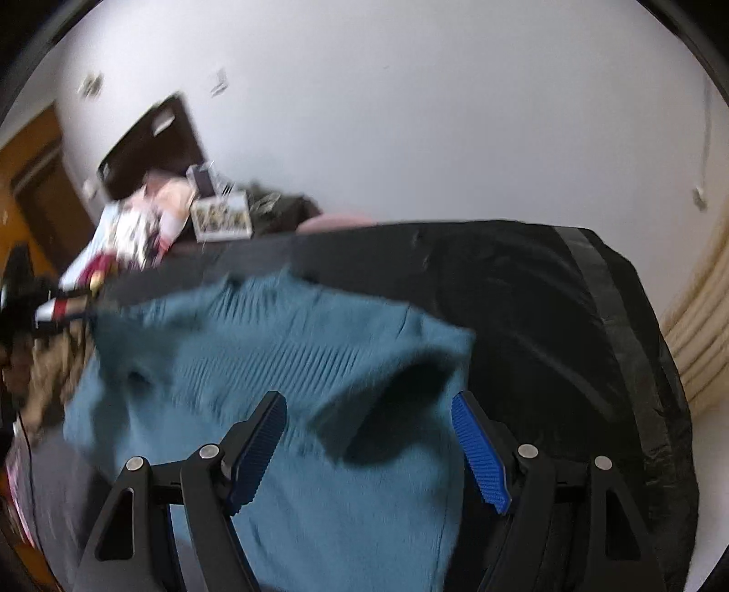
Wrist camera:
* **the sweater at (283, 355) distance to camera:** 24.0 cm.
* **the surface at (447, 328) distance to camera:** 22.2 cm.
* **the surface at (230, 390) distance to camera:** 22.2 cm.
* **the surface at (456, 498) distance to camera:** 14.1 cm.
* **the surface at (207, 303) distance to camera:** 31.0 cm.
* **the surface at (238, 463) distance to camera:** 6.8 cm.
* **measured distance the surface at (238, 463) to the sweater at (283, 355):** 17.7 cm.
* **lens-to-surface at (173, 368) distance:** 24.7 cm.
